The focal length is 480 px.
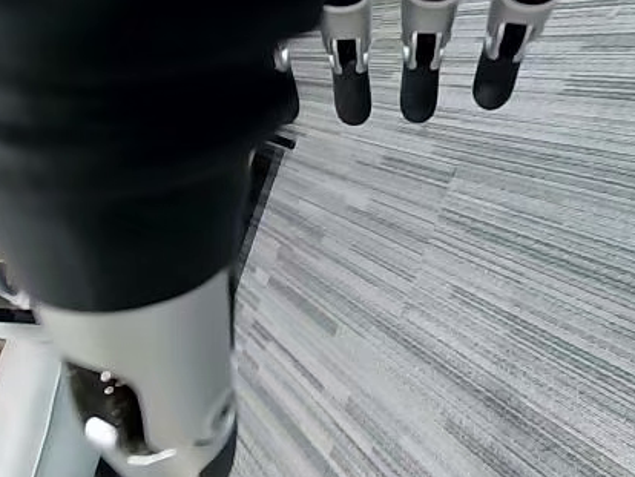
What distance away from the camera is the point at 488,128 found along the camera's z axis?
2.593ft

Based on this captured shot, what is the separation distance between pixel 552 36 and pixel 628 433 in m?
0.566

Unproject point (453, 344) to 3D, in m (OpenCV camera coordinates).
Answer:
(0.215, 0.166, 0.764)

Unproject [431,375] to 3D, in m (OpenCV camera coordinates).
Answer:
(0.185, 0.218, 0.782)

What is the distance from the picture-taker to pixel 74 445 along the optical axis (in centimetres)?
134.2

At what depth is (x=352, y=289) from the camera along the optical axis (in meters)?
0.960

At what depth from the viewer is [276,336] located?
3.642 ft

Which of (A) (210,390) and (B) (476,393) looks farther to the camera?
(B) (476,393)

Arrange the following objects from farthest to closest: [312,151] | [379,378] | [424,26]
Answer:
[312,151], [379,378], [424,26]

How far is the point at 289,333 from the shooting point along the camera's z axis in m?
1.081

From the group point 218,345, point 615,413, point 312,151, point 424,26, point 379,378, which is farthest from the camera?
point 312,151

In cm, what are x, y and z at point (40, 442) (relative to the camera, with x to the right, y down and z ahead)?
(-70.8, 52.1, 127.8)

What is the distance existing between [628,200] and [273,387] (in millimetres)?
780

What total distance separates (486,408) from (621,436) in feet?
0.573

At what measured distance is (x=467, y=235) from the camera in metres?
0.782

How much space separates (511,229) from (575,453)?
305mm

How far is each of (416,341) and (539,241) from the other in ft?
0.859

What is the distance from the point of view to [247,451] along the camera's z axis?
3.625 feet

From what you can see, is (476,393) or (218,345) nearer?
(218,345)

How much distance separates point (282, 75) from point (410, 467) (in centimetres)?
82.5

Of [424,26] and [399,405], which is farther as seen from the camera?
[399,405]

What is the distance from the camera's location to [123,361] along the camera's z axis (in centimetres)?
6.6

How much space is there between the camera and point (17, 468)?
1.264 m
